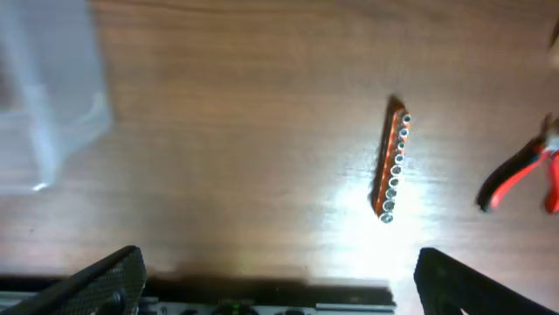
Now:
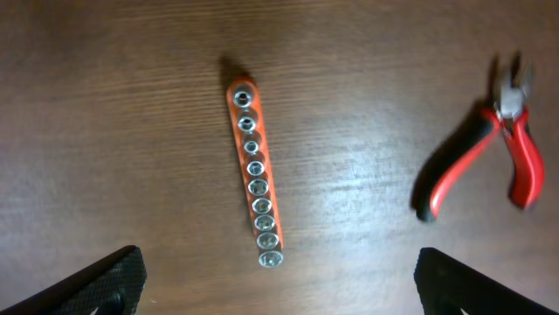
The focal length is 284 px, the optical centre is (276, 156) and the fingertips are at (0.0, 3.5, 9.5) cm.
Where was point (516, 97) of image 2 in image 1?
out of view
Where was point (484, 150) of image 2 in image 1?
[531, 171]
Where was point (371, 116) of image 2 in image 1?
[465, 139]
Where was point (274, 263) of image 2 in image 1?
[388, 222]
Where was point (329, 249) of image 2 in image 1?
[416, 222]
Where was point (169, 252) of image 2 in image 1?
[315, 207]
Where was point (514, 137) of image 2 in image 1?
[554, 165]
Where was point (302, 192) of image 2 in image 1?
[410, 180]
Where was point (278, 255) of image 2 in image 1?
[391, 217]
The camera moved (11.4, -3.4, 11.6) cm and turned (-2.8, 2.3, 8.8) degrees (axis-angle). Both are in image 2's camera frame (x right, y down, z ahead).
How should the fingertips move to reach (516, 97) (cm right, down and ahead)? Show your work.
Match in image 1: out of view, so can't triangulate
Depth ≈ 15.8 cm
Right of the camera = (x − centre x) × depth ÷ focal length = (516 − 276) × 15.8 ÷ 284 = 13.4 cm
Down from the camera = (y − centre y) × depth ÷ focal length = (97 − 156) × 15.8 ÷ 284 = -3.3 cm
Offset = (right, down, depth) − fingertips = (13.4, -3.3, 15.8) − (0.0, 3.5, 9.5) = (13.4, -6.8, 6.3) cm
Between the fingers? no
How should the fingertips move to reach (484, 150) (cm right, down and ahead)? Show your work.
Match in image 1: (531, 171)
Lens distortion: small
With the camera's turn undone = (531, 171) rotated by (2.8, -2.3, -8.8) degrees = (510, 120)
Disparity in y = 120 − 150 = -30 px
Pixels from centre = 120 − 156 = -36 px
Depth = (focal length × move down − pixels from centre × move ahead) ÷ disparity = (284 × (-3.4) − (-36) × 11.6) ÷ (-30) = (-965.6 − (-417.6)) ÷ (-30) = -548 ÷ (-30) = 18.3 cm
Right of the camera = (x − centre x) × depth ÷ focal length = (484 − 276) × 18.3 ÷ 284 = 13.4 cm
Down from the camera = (y − centre y) × depth ÷ focal length = (150 − 156) × 18.3 ÷ 284 = -0.4 cm
Offset = (right, down, depth) − fingertips = (13.4, -0.4, 18.3) − (0.0, 3.5, 9.5) = (13.4, -3.9, 8.8) cm
Between the fingers? no
